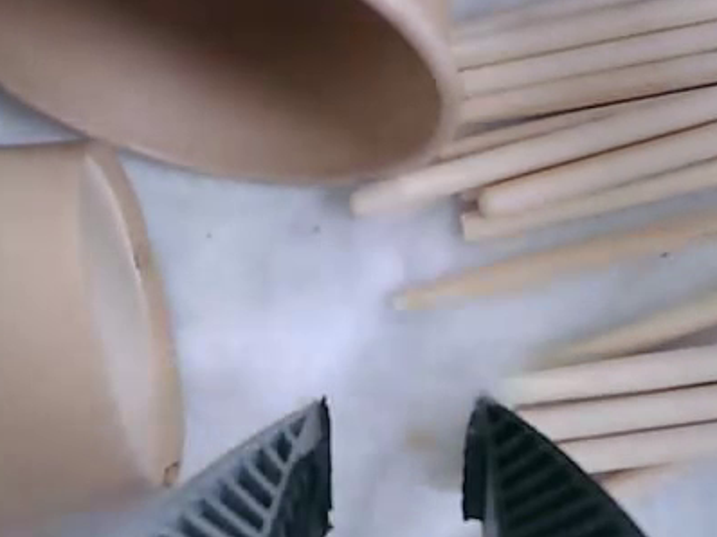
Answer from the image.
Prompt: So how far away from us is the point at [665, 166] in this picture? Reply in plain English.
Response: Looking through the camera, the point at [665, 166] is about 13.6 cm away.

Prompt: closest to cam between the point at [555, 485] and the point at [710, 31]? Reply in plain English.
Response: Of the point at [710, 31] and the point at [555, 485], the one nearer the lens is the point at [555, 485].

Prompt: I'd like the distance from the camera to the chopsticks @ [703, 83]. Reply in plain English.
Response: The chopsticks @ [703, 83] sits 13.9 cm from the camera.

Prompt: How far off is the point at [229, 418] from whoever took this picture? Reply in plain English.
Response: The point at [229, 418] lies at roughly 13.9 cm from the camera.

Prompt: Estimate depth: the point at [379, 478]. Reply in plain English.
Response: Looking through the camera, the point at [379, 478] is about 13.5 cm away.

